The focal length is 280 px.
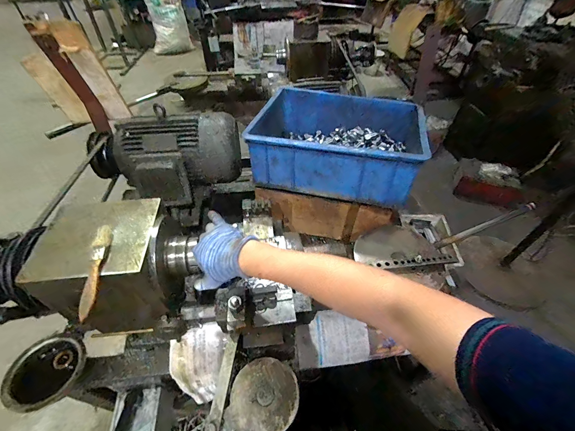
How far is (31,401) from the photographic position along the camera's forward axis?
507 mm

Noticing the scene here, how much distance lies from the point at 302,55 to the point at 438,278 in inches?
40.73

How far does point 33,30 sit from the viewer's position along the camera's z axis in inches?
25.86

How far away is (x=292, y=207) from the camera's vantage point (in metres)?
0.750

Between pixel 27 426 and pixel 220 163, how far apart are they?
52.25 inches

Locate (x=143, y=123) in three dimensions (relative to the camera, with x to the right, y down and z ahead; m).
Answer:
(-0.366, -0.233, 0.702)

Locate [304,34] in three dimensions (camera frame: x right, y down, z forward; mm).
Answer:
(72, -777, 1184)

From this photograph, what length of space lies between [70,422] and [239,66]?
1.620 meters

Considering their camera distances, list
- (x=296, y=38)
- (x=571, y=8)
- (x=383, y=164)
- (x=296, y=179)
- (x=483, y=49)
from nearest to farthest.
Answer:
1. (x=383, y=164)
2. (x=296, y=179)
3. (x=296, y=38)
4. (x=571, y=8)
5. (x=483, y=49)

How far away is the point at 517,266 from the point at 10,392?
2094 millimetres

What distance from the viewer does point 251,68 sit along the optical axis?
1192 millimetres

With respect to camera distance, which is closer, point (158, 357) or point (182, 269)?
point (182, 269)

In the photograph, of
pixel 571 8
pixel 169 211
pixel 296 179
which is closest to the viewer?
pixel 296 179

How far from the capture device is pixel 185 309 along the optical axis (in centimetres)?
53.3

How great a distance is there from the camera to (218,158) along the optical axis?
706 mm

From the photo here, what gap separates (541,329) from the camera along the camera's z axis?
134.4 cm

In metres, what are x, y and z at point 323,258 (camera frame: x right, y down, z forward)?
(0.046, 0.055, 0.349)

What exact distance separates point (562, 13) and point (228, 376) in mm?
2475

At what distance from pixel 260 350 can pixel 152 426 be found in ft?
1.054

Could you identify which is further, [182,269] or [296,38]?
[296,38]

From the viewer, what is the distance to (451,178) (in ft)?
6.994

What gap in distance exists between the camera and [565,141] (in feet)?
5.205

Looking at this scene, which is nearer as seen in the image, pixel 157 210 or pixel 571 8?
pixel 157 210
